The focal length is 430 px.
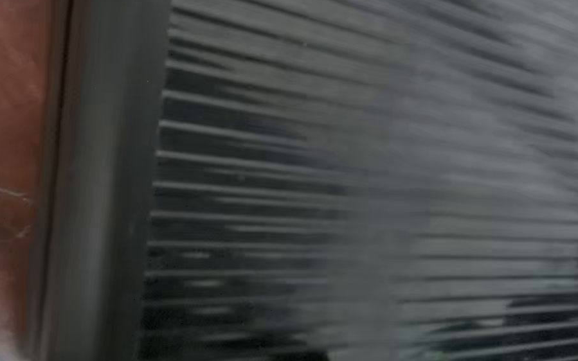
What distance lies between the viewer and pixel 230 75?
3.94 inches

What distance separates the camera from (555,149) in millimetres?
175

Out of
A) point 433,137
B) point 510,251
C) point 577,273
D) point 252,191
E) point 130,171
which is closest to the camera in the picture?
point 130,171

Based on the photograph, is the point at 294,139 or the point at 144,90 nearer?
the point at 144,90

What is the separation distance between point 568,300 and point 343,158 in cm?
10.2

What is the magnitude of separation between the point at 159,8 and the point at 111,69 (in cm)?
1.4

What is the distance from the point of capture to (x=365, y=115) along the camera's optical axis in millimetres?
126

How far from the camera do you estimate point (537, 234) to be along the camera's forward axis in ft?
0.556

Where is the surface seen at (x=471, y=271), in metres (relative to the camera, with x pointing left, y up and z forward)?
(-0.050, -0.025, 0.151)

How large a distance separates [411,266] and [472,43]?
66 mm

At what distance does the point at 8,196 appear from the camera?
0.109 m

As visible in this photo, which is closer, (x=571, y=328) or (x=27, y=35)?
(x=27, y=35)

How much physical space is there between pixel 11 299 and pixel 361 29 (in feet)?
0.401

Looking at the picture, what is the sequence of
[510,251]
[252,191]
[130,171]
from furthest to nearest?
1. [510,251]
2. [252,191]
3. [130,171]

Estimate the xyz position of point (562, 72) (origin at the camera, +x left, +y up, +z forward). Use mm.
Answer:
(-86, 35, 176)

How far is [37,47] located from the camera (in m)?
0.111

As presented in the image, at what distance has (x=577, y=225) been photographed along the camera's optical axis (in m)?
0.183

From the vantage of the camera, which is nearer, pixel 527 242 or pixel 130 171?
pixel 130 171

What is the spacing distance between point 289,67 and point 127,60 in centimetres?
4.7

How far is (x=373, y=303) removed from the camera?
0.421ft

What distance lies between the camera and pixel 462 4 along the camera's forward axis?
147mm

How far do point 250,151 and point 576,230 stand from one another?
129 mm

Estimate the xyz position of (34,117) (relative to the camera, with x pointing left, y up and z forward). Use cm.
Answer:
(7.4, 1.7, 11.2)
